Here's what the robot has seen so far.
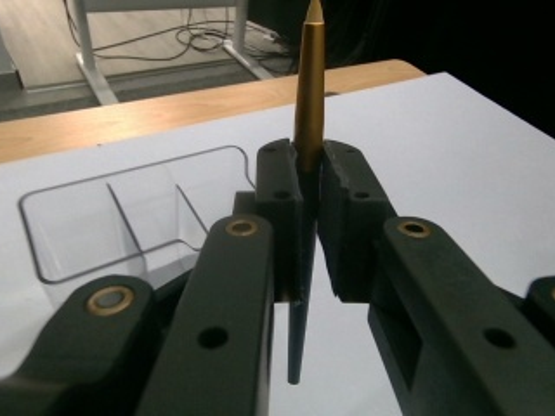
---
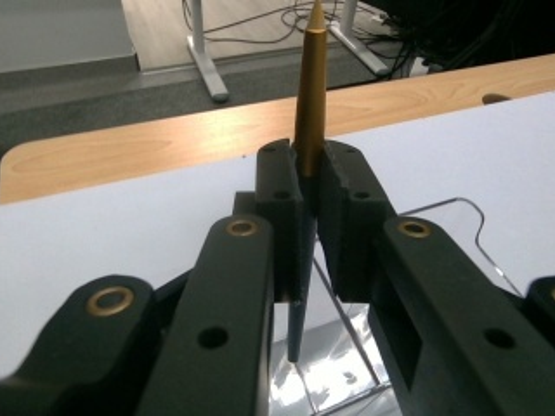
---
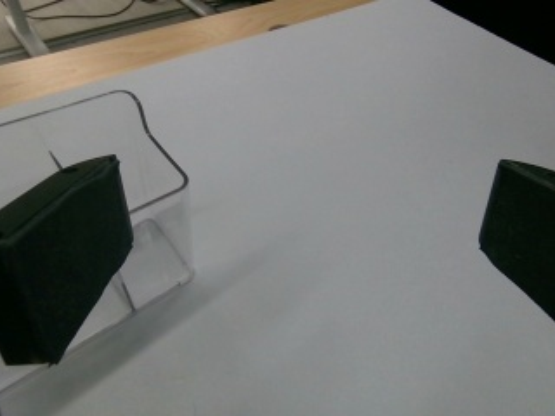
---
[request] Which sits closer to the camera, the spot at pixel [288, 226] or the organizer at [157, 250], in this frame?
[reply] The organizer at [157, 250].
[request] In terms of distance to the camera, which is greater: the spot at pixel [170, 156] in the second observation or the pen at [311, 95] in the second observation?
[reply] The spot at pixel [170, 156] in the second observation.
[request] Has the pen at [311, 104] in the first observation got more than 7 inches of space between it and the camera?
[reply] No.
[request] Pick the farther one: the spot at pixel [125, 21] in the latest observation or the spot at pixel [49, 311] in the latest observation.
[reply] The spot at pixel [125, 21] in the latest observation.
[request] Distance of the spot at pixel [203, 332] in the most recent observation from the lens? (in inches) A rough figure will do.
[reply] 8 inches.
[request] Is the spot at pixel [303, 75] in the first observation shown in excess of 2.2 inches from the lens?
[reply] Yes.
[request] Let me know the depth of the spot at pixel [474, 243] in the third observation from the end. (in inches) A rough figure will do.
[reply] 15 inches.
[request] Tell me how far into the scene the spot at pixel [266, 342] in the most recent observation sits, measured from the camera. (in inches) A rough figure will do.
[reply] 8 inches.
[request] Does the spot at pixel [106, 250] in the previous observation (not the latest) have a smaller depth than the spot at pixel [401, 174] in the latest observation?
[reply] Yes.
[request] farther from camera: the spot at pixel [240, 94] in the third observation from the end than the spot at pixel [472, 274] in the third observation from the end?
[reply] Yes.
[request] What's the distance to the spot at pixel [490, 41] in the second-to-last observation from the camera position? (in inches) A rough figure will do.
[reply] 54 inches.
